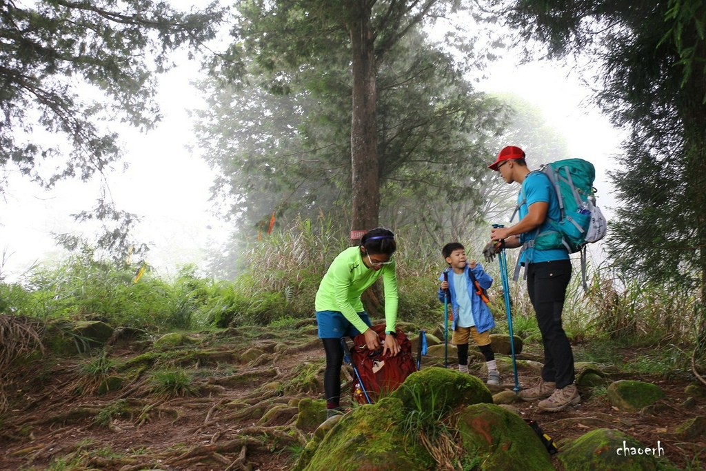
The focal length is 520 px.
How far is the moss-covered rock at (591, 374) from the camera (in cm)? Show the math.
Opposite edges: (575, 379), (607, 379)
Physical span ≈ 26.6 cm
Span in pixels = 607 − 575 = 32 px
Depth = focal length × physical span / span in pixels = 520 × 26.6 / 32 = 432.2 cm
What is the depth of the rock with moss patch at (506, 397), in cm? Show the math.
Opposite edges: (493, 402), (517, 394)
Physical span ≈ 18.8 cm
Span in pixels = √((517 − 493)² + (402 − 394)²) = 25 px
Depth = focal length × physical span / span in pixels = 520 × 18.8 / 25 = 391.0 cm
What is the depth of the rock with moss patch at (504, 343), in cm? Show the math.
Opposite edges: (491, 343), (522, 346)
Physical span ≈ 37.4 cm
Span in pixels = √((522 − 491)² + (346 − 343)²) = 31 px
Depth = focal length × physical span / span in pixels = 520 × 37.4 / 31 = 627.4 cm
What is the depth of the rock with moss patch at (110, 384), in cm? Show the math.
Opposite edges: (97, 387), (123, 380)
Physical span ≈ 33.3 cm
Span in pixels = √((123 − 97)² + (387 − 380)²) = 27 px
Depth = focal length × physical span / span in pixels = 520 × 33.3 / 27 = 641.3 cm
